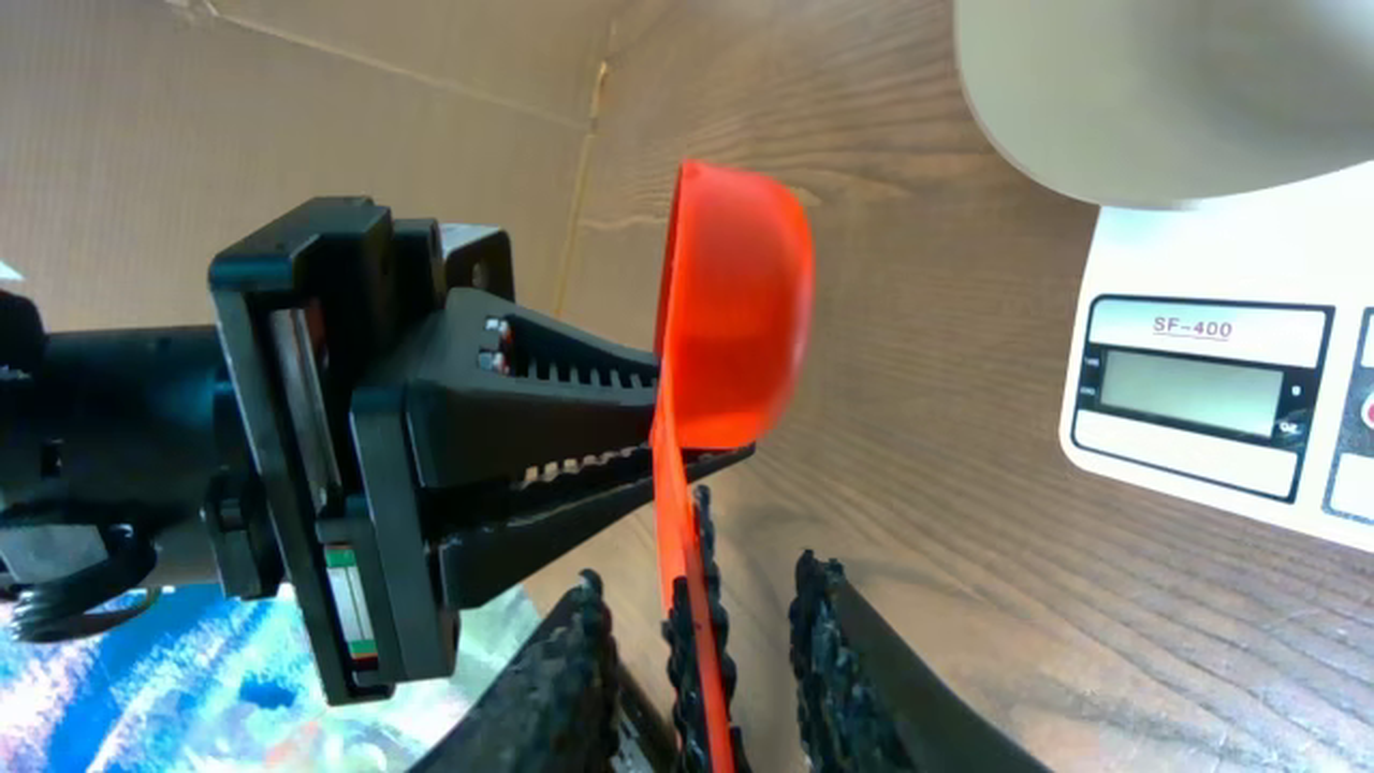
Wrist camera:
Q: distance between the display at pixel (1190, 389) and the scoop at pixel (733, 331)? 17.1 centimeters.
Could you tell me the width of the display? 1.9 centimeters.
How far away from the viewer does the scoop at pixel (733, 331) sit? 13.3 centimeters.
